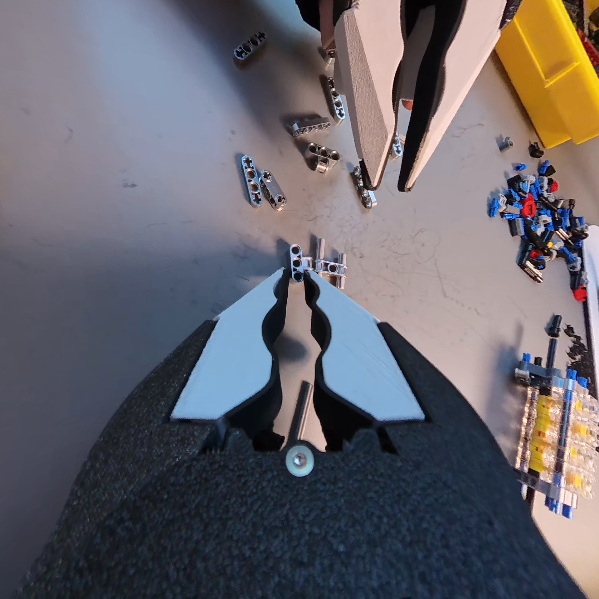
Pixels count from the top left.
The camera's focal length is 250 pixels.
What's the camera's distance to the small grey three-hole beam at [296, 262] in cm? 15.3 centimeters.
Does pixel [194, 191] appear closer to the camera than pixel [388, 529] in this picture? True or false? False.
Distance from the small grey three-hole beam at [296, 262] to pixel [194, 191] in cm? 7.0 centimeters.
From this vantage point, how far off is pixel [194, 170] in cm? 14.3 centimeters.
